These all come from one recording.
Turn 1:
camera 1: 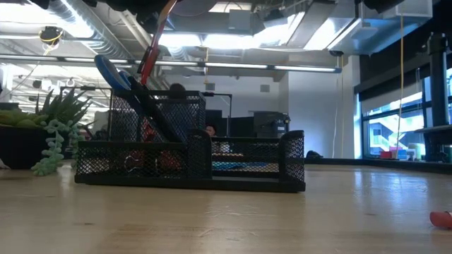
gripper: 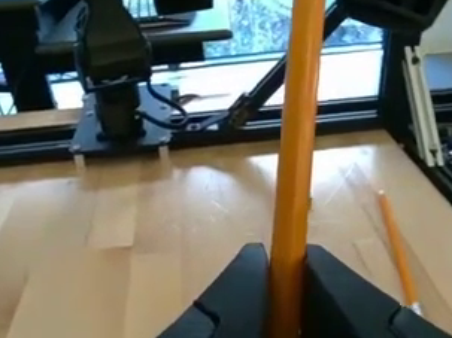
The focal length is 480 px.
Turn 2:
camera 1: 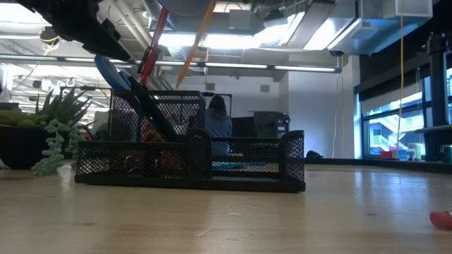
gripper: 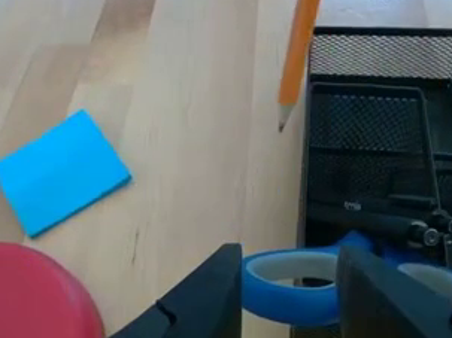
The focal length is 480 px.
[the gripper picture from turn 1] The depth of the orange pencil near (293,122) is 9.7 centimeters.
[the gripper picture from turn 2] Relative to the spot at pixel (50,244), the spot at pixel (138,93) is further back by 7.4 centimeters.
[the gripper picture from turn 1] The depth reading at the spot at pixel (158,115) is 66.8 centimeters.
